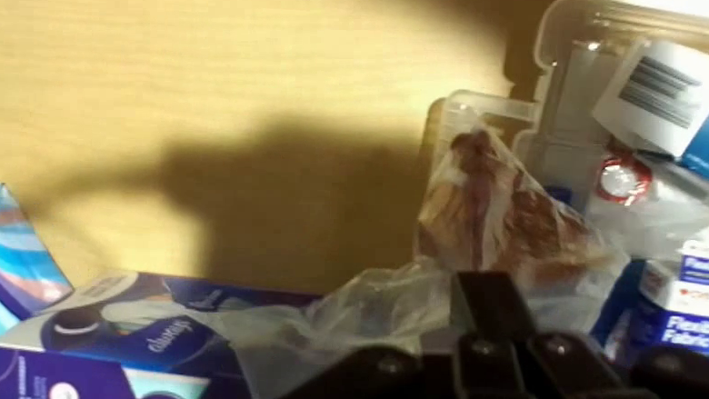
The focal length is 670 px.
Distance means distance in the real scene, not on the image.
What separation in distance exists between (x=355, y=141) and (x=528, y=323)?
0.306 m

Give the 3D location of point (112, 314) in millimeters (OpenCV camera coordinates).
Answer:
(-144, 68, 392)

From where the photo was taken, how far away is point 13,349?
34.4 centimetres

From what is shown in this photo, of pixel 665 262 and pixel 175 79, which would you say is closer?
pixel 665 262

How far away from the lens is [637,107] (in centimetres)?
34.3

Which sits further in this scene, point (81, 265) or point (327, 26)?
point (81, 265)

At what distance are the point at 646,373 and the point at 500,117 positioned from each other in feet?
0.864

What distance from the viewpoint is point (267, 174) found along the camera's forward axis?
0.447 meters

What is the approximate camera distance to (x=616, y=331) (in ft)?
1.276

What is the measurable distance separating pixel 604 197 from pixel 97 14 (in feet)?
1.122

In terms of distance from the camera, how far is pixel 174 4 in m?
0.433

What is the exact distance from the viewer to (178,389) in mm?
332

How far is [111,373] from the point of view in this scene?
33.6 centimetres

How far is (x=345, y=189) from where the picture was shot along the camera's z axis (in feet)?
1.450

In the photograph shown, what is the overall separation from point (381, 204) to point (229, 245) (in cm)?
11.0

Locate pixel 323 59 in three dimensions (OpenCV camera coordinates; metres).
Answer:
(-0.020, -0.088, 0.427)

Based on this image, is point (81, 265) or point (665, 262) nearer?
point (665, 262)

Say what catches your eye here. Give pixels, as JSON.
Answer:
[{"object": "bag", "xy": [363, 304]}]
